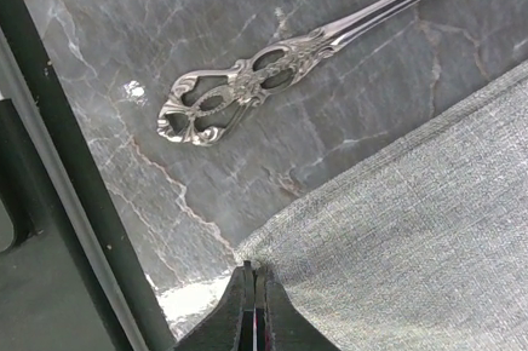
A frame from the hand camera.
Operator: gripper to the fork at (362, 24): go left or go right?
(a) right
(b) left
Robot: a
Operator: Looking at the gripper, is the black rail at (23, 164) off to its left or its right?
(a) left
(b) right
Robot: a
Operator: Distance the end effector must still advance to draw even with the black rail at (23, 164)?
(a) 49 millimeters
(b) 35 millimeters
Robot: a
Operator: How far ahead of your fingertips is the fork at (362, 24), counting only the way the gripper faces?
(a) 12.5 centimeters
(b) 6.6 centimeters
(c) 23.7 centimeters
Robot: b
